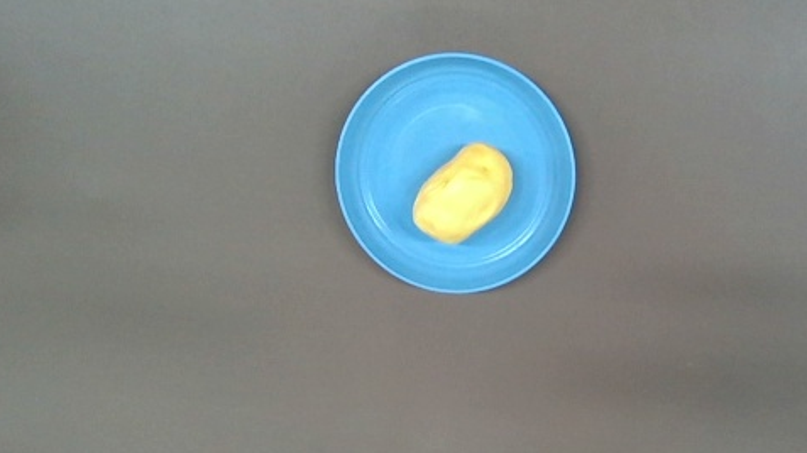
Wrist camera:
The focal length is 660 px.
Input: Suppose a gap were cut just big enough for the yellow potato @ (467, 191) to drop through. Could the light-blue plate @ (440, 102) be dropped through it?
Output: No.
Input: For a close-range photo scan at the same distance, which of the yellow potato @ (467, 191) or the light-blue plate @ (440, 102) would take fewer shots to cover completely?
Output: The yellow potato.
